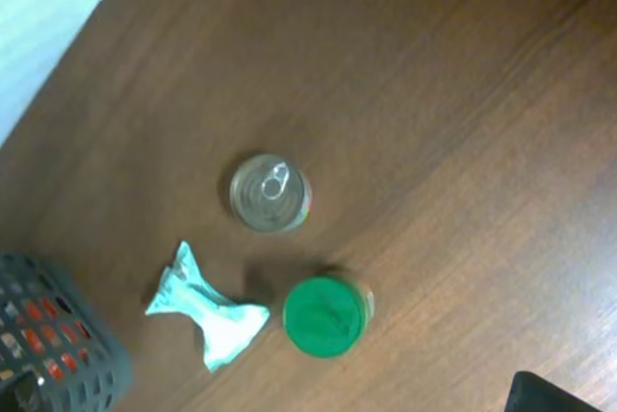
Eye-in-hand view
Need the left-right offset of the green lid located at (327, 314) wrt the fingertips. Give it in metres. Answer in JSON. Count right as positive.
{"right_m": 0.038}
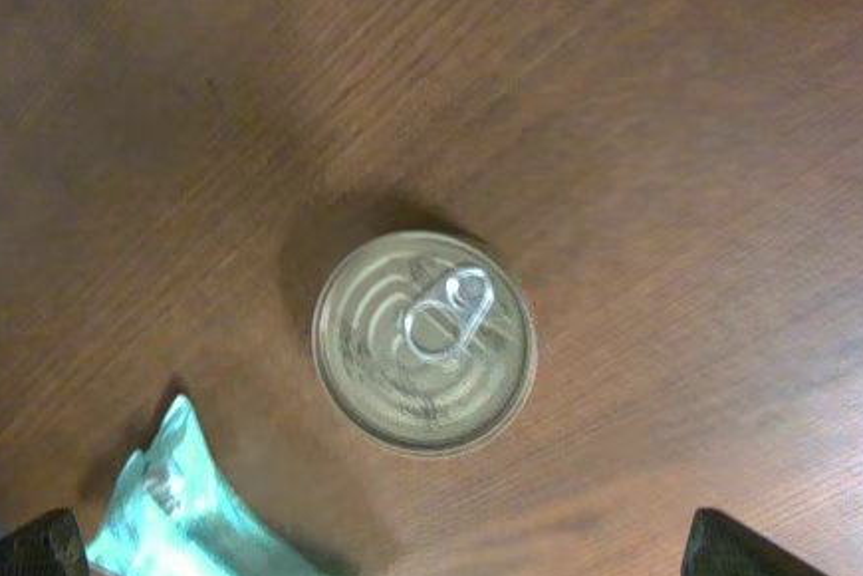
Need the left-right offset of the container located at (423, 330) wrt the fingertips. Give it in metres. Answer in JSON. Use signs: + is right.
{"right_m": 0.011}
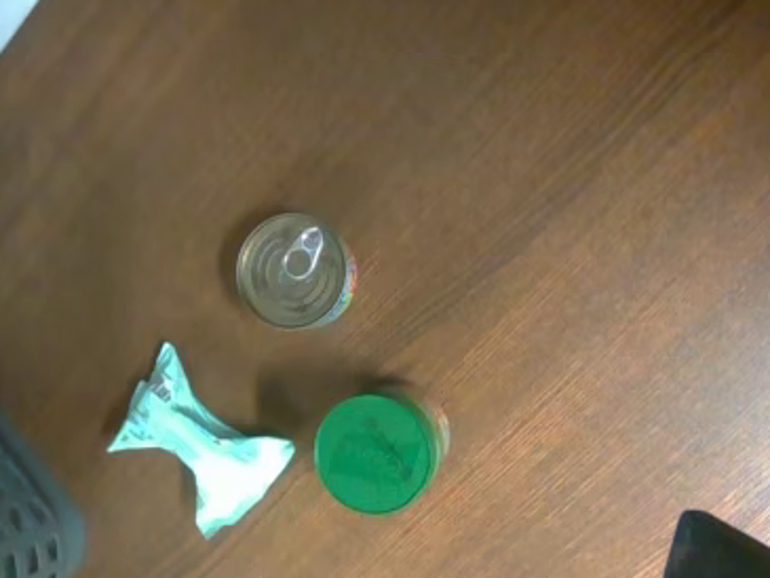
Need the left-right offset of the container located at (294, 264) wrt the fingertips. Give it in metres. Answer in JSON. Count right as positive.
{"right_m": -0.021}
